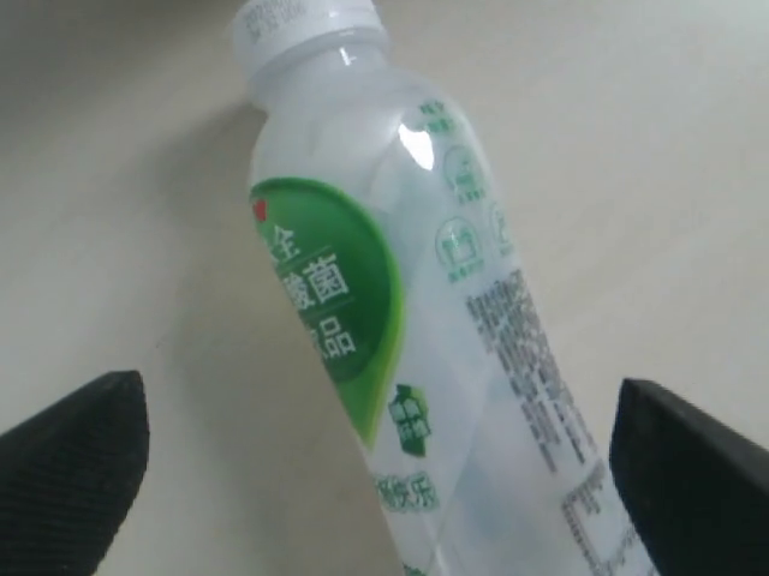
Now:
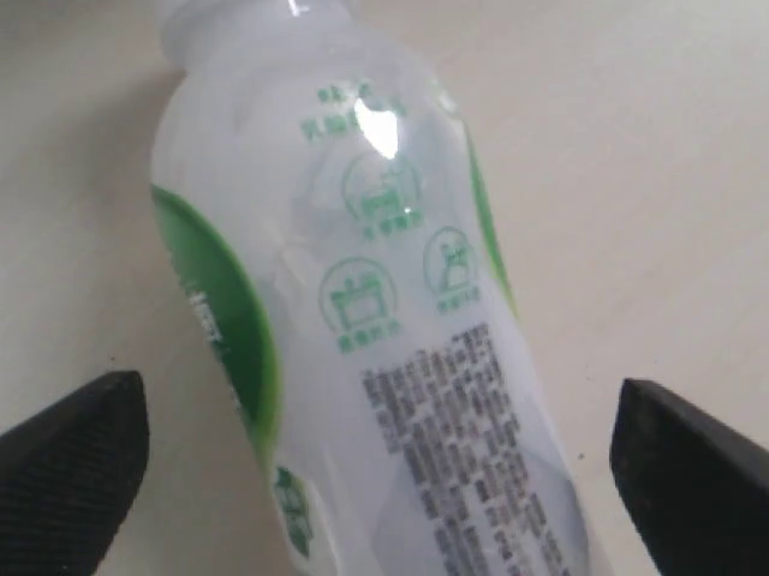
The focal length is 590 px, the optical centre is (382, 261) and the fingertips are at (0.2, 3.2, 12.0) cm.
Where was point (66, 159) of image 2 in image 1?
[141, 178]
